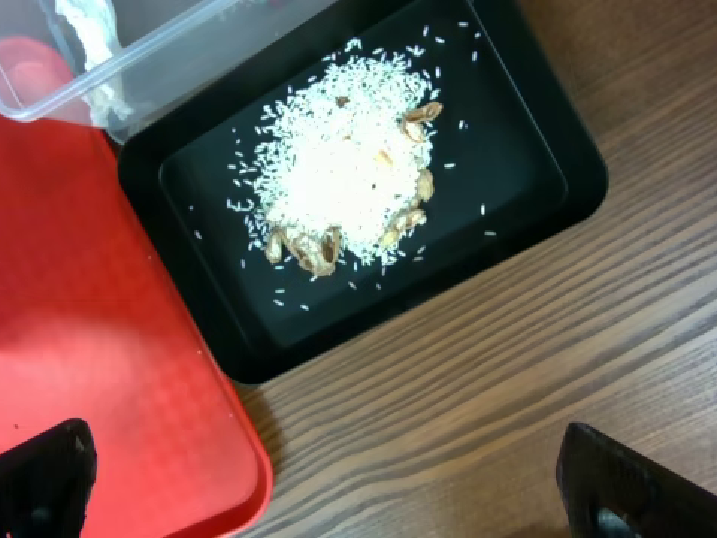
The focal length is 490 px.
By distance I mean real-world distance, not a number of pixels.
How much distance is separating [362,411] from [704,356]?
231 millimetres

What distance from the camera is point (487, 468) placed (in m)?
0.352

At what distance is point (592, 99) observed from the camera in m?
0.323

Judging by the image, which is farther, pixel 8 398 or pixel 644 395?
pixel 8 398

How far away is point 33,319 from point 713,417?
50.1cm

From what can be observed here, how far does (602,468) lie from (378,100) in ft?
0.945

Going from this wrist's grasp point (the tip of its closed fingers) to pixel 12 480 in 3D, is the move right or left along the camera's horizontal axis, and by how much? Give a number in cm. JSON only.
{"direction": "left", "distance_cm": 4.4}

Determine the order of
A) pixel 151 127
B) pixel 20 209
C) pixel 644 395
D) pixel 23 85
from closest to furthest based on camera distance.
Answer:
pixel 23 85 → pixel 151 127 → pixel 644 395 → pixel 20 209

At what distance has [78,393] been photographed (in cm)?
37.4

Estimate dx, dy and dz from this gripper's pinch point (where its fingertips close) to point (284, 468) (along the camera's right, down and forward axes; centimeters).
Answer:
(-5.0, 11.8, 27.2)

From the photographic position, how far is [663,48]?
31.6cm

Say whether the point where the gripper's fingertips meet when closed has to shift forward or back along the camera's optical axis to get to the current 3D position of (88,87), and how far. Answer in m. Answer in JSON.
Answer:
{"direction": "forward", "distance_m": 0.156}

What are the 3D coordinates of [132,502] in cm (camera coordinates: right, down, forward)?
(-18.4, 19.0, 38.0)

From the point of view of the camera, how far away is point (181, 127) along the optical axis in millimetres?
325

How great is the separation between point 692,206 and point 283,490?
13.66 inches

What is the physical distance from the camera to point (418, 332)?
348 mm

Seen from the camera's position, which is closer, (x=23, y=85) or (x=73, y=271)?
(x=23, y=85)

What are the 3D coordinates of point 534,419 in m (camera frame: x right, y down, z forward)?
(0.122, 0.105, 0.346)

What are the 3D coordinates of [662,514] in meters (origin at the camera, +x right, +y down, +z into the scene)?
(0.042, 0.034, 0.070)

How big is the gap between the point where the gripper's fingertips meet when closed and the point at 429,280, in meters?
0.251

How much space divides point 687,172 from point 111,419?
1.475ft

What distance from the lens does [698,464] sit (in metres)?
0.339

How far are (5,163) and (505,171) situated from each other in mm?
378

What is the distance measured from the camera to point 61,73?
317 mm

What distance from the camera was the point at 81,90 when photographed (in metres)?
0.250

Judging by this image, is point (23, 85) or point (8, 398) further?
point (8, 398)

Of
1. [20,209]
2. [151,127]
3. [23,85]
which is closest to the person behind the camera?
[23,85]
